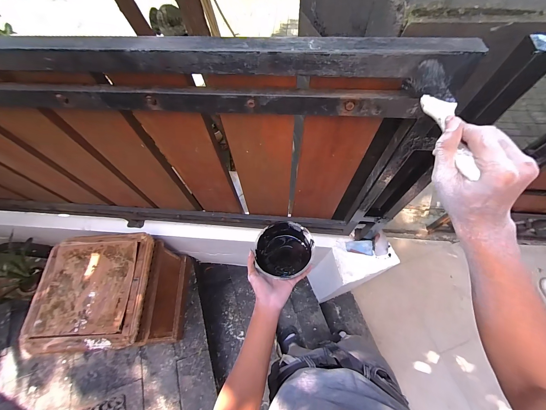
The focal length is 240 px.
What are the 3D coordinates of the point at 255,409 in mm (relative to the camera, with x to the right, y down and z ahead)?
(-31, 373, 437)

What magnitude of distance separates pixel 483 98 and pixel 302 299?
4.530ft

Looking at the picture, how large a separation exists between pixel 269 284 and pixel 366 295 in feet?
4.951

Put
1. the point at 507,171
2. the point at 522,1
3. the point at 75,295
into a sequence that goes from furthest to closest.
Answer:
the point at 75,295 > the point at 522,1 > the point at 507,171

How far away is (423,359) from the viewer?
1700 millimetres

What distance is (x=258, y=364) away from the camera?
470 mm

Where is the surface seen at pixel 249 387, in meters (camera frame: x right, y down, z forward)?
(-0.045, 0.341, 0.449)

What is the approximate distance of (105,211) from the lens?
95.1 centimetres

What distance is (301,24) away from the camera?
641mm

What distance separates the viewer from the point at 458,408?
1.529 m

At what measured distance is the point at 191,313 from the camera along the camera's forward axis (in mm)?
1210

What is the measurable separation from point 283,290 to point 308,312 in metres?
1.066

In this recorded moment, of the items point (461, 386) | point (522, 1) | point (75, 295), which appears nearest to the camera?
point (522, 1)

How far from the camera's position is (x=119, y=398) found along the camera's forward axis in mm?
1076

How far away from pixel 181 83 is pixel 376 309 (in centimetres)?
193.9

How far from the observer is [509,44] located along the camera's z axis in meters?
0.355

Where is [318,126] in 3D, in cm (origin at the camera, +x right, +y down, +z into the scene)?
(8.4, -14.7, 44.7)

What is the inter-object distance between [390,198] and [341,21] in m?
0.485

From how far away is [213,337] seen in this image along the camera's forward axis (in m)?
1.279

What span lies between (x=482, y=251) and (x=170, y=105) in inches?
19.72

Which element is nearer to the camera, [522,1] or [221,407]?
[522,1]

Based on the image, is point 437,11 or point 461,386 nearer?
point 437,11

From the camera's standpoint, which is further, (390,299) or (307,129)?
(390,299)
